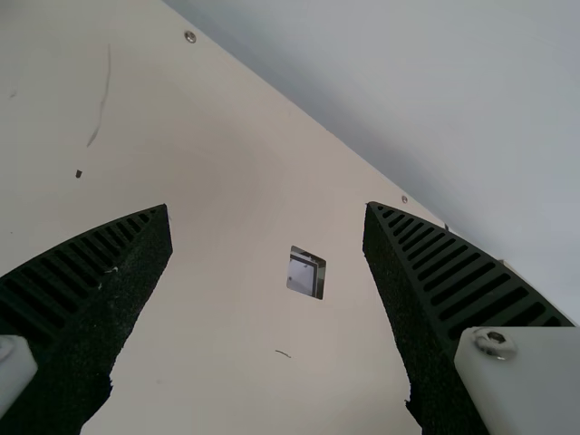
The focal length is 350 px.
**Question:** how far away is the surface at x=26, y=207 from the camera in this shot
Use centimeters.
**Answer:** Approximately 25.3 cm.

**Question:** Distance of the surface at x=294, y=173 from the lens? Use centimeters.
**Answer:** Approximately 46.8 cm.

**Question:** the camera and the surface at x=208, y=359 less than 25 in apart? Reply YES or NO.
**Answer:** YES.

